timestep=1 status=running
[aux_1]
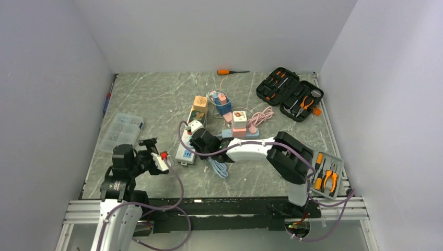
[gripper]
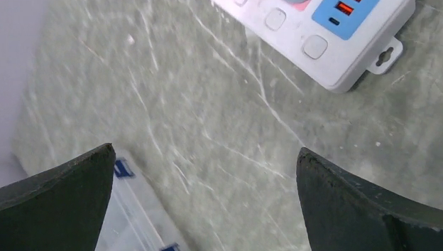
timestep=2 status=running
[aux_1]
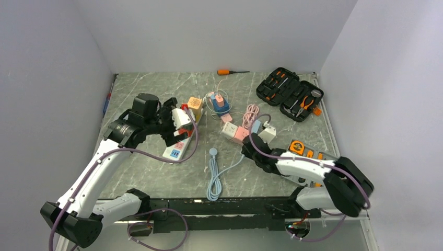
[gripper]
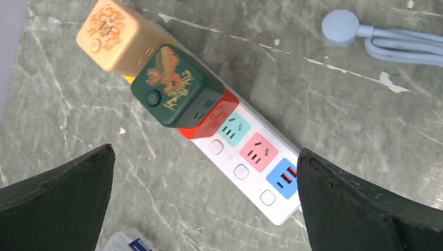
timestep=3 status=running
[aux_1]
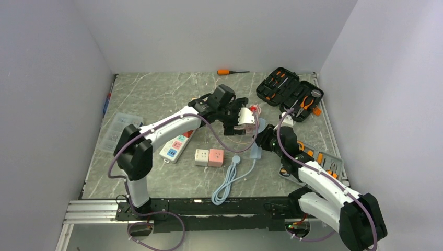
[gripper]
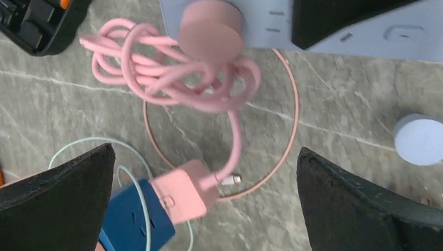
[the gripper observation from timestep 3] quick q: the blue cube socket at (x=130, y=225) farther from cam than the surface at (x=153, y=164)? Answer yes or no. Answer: no
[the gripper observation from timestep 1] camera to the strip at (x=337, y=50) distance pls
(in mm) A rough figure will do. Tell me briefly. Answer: About 208 mm.
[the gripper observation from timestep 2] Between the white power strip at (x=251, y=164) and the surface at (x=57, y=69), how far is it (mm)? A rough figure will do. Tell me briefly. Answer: Just about 372 mm.
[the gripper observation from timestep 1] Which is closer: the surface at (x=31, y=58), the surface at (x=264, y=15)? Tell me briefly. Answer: The surface at (x=264, y=15) is nearer.
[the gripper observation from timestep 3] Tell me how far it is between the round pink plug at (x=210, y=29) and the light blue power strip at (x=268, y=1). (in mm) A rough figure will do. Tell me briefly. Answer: I get 34 mm.
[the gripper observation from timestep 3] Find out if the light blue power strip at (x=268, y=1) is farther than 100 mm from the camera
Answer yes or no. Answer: yes
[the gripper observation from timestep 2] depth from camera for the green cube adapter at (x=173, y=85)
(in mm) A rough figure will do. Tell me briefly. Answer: Roughly 256 mm.
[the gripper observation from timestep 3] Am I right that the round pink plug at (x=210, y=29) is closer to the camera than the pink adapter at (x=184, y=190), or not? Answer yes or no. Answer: yes
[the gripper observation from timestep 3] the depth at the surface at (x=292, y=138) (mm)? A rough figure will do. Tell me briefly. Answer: The camera is 290 mm from the surface at (x=292, y=138).
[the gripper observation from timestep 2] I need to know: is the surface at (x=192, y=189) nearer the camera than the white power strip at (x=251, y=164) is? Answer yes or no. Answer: no
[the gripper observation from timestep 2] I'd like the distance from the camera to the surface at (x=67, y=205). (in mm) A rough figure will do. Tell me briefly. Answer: Approximately 102 mm.
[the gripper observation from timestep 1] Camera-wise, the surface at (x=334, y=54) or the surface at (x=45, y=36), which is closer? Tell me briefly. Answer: the surface at (x=334, y=54)
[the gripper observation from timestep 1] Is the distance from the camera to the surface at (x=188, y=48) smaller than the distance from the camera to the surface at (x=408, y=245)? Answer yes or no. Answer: no
